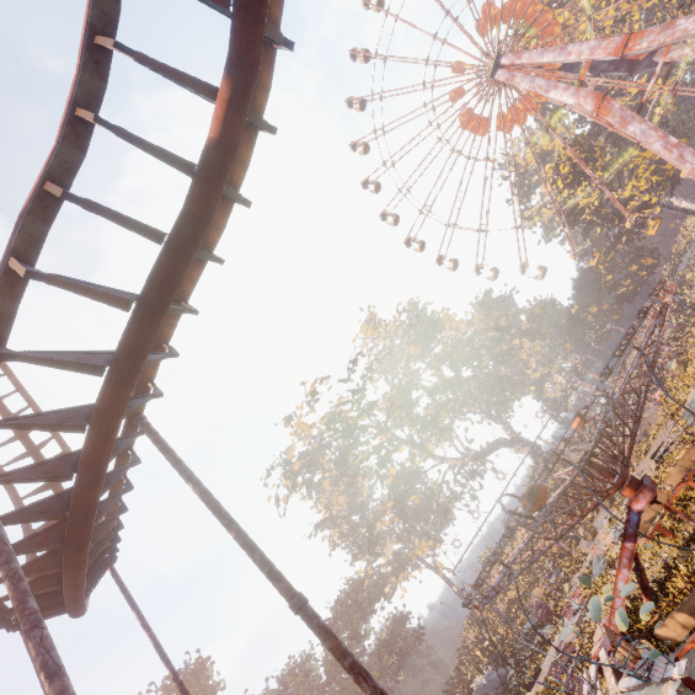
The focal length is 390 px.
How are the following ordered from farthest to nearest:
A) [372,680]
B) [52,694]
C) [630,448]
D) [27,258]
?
[630,448] → [27,258] → [372,680] → [52,694]

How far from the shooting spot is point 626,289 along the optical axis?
52636mm

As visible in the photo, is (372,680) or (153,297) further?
(153,297)

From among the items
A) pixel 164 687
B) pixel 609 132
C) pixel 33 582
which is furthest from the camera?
pixel 609 132

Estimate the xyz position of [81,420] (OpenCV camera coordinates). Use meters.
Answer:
(-3.47, 0.95, 5.28)

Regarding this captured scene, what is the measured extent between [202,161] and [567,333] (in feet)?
276

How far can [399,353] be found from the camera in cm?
4544

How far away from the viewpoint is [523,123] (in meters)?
42.5

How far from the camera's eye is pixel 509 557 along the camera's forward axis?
11.8 meters

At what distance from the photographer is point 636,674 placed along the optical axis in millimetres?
6020

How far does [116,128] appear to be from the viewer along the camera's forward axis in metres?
4.20

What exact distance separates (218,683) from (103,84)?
212 ft

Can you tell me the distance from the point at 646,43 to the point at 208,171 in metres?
43.5

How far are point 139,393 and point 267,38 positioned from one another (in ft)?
18.0

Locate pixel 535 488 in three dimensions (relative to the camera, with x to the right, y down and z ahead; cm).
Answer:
(363, 272, 743)

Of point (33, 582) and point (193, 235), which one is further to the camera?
point (33, 582)

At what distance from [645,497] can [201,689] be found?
192 feet

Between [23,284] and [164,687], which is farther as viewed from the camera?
[164,687]

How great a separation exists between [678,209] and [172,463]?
58786 mm

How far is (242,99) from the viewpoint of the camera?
4.47 m

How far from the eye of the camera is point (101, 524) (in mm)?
7679

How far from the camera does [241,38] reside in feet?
13.9

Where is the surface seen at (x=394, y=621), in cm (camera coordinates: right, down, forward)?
(694, 4003, 5699)
